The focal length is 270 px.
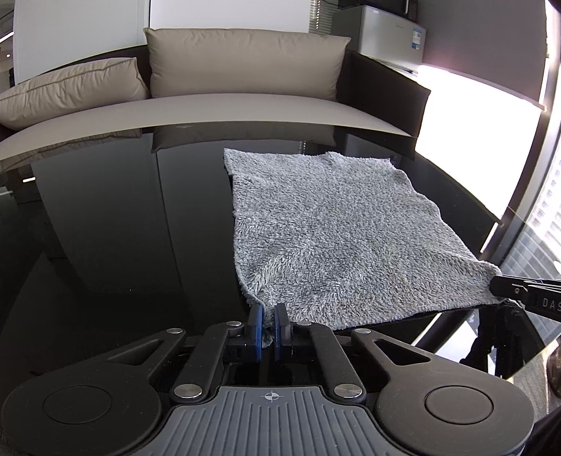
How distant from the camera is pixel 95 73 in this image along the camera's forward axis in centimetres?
84.3

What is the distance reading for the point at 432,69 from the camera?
129.3cm

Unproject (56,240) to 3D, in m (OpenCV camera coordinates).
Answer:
(-0.234, 0.008, 0.216)

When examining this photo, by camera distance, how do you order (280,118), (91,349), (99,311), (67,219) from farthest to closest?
1. (280,118)
2. (67,219)
3. (99,311)
4. (91,349)

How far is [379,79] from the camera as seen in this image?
1.04 metres

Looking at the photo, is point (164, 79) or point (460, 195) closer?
point (460, 195)

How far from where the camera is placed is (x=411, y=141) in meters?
0.62

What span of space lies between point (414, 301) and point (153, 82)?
54.35 inches

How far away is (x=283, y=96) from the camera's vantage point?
3.771 ft

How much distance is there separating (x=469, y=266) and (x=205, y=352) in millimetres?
261

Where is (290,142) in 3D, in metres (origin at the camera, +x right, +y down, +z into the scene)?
(0.018, -0.151, 0.467)

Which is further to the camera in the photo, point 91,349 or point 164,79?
point 164,79

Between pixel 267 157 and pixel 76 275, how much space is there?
28.9 cm

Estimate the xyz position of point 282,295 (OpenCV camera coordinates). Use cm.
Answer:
(0.1, 4.7, 18.5)

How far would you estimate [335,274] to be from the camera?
0.678ft

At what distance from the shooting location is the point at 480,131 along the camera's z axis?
3.536 ft

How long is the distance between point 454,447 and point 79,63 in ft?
5.74

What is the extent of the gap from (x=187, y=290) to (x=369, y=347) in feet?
0.47

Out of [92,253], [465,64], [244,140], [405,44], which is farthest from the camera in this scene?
[405,44]

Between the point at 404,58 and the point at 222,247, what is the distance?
1754 millimetres

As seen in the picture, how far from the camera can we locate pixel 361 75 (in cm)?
117.5

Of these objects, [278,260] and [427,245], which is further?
[427,245]

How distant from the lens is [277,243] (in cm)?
23.1
